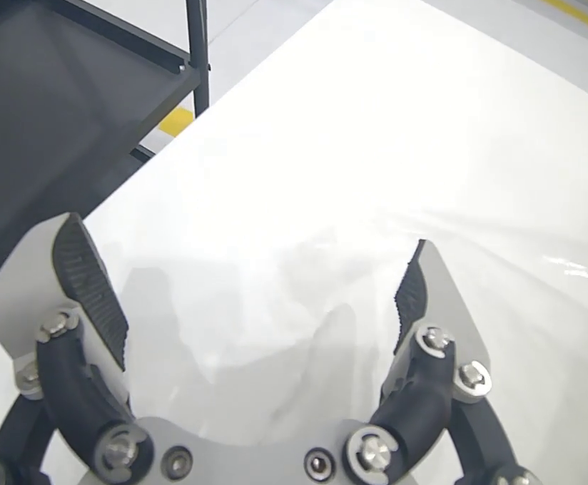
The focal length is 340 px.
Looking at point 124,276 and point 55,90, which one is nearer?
point 124,276

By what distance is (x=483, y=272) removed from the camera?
179mm

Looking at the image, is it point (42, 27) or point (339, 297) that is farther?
point (42, 27)

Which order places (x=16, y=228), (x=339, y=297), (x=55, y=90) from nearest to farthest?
(x=339, y=297) → (x=16, y=228) → (x=55, y=90)

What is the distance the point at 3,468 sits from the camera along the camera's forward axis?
6.1 centimetres

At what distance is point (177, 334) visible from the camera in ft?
0.46

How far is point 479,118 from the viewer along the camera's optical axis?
22.2 centimetres

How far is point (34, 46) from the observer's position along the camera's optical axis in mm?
433

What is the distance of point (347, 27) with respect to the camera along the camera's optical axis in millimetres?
235

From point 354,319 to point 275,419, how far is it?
0.05 m

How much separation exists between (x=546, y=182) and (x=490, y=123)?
0.158 feet

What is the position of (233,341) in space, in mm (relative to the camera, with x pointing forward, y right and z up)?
(143, -25, -42)

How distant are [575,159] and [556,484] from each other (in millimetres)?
184

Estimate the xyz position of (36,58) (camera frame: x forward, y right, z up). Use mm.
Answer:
(426, -372, 269)

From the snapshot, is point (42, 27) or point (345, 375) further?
point (42, 27)

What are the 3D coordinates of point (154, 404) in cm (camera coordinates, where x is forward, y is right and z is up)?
(12.8, -5.4, -6.3)

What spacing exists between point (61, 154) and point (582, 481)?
516mm

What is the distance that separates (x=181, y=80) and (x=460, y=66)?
0.35 m

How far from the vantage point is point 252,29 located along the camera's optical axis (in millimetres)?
1094

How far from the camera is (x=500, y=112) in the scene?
228 mm

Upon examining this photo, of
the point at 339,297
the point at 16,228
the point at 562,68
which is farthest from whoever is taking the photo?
the point at 562,68

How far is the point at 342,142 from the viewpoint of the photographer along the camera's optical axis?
0.20 metres

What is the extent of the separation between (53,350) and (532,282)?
8.08 inches
